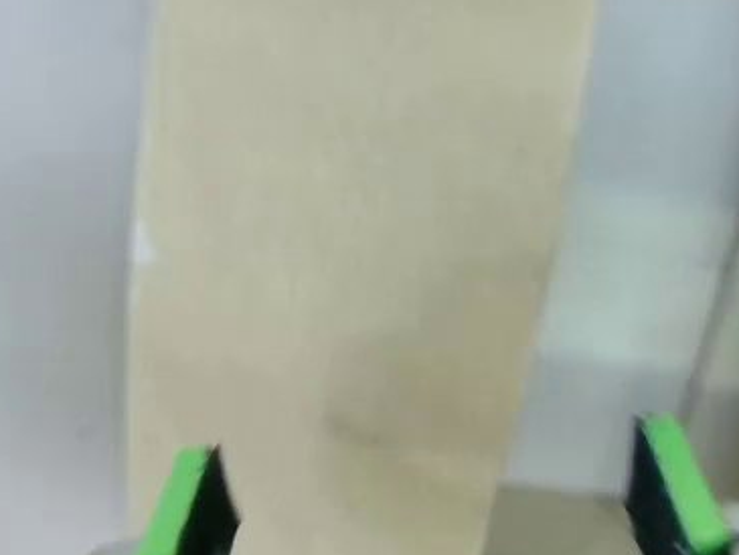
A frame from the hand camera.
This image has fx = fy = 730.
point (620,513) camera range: 0.324 m
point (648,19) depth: 0.273 m
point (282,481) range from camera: 0.184 m
